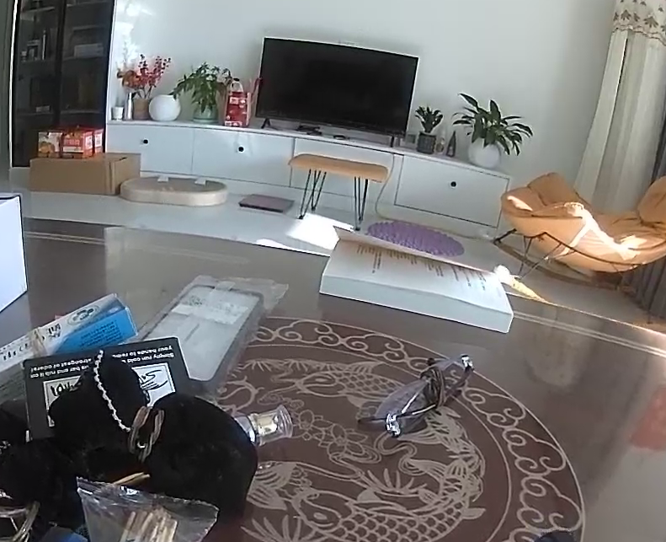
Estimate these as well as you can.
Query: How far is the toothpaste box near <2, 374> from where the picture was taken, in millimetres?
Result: ~272mm
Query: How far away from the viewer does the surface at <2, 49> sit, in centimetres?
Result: ~363.9cm
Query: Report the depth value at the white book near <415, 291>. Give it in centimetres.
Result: ~52.4cm
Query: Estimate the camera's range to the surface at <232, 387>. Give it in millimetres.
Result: ~357mm
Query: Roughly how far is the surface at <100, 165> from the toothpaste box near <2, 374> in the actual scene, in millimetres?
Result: ~2801mm
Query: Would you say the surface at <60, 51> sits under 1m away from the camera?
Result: No
